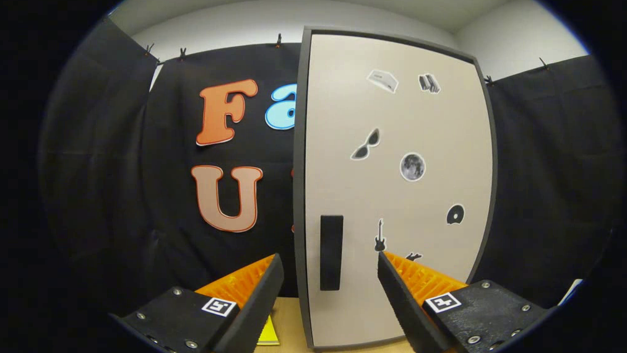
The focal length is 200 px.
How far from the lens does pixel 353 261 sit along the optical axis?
0.895 ft

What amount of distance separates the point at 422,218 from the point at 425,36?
2.06 meters

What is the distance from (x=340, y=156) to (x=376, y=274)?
217mm

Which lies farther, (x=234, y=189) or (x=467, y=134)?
(x=234, y=189)

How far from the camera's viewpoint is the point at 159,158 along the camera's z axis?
0.69m

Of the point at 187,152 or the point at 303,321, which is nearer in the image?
the point at 303,321

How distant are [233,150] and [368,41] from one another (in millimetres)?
609

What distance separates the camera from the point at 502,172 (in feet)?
2.53

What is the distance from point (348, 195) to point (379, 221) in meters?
0.06

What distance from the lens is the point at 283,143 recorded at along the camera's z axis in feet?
2.35

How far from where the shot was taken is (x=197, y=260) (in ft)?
2.24

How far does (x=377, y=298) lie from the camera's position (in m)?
0.28

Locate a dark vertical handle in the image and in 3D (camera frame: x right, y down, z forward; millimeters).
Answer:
(331, 252), at (23, 119, 256)

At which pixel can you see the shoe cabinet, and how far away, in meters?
(400, 189), 0.271 meters

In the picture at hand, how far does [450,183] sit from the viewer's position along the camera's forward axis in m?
0.27

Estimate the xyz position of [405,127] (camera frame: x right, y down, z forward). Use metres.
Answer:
(0.135, -0.084, 0.270)

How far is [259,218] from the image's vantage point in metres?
0.70

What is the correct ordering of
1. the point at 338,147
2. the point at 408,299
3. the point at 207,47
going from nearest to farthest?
the point at 408,299
the point at 338,147
the point at 207,47

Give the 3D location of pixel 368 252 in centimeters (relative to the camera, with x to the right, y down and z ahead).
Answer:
(7.9, 12.9, 27.3)
